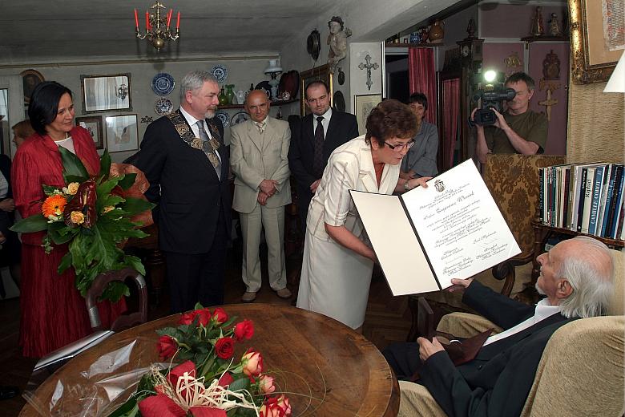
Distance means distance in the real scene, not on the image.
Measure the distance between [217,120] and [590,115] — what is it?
207 cm

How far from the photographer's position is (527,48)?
6.45 m

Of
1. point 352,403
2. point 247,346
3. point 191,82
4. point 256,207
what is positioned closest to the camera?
point 352,403

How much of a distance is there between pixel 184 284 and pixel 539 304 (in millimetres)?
1992

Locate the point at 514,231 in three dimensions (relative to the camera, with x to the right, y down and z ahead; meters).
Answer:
(1.16, 0.13, 2.85)

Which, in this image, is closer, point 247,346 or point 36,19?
point 247,346

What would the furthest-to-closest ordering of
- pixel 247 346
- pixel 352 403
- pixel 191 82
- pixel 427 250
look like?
pixel 191 82
pixel 427 250
pixel 247 346
pixel 352 403

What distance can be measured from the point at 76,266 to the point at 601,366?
1.89 metres

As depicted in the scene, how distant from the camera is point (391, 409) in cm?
130

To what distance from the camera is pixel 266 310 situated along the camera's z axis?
1909mm

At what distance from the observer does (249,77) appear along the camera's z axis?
22.3ft

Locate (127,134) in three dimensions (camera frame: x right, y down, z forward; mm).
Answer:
(-2411, -964, 6469)

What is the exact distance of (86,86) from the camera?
6.25 meters

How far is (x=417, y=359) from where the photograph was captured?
2.03 metres

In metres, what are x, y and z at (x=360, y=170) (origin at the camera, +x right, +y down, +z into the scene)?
(0.21, -0.17, 2.19)

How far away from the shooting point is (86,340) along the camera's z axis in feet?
5.29

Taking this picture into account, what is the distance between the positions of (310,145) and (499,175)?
1.60 metres

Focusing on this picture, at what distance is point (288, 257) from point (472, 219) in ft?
11.1

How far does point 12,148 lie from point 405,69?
5011mm

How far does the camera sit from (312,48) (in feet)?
17.1

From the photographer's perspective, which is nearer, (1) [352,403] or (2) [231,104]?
(1) [352,403]

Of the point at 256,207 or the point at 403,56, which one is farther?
the point at 403,56

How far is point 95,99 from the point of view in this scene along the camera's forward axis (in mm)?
6309
